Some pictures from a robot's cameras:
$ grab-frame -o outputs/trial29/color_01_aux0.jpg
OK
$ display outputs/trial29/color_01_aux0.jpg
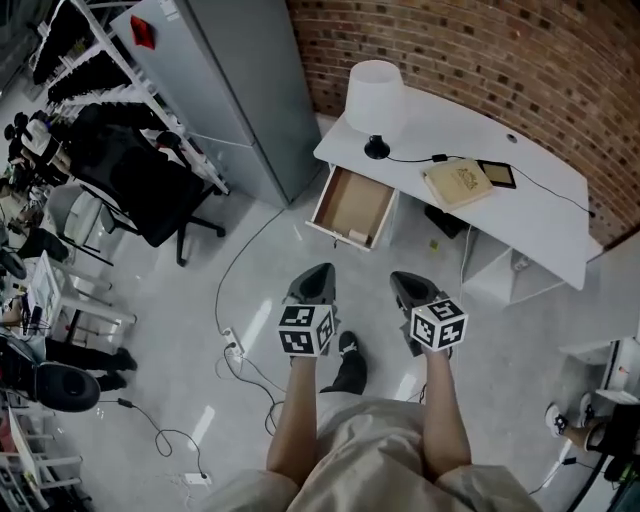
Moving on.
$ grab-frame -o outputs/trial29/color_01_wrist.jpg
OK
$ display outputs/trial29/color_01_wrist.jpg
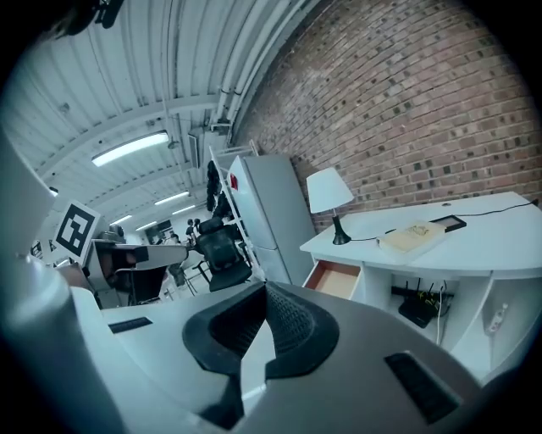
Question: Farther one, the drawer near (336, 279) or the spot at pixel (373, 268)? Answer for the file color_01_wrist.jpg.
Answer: The drawer near (336, 279).

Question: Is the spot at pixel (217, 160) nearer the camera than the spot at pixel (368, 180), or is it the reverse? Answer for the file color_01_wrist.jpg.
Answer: The spot at pixel (368, 180).

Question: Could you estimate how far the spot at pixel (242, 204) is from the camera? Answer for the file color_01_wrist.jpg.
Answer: 131.0 cm.

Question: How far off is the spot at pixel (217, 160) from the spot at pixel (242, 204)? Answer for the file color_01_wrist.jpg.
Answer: 68.2 cm.

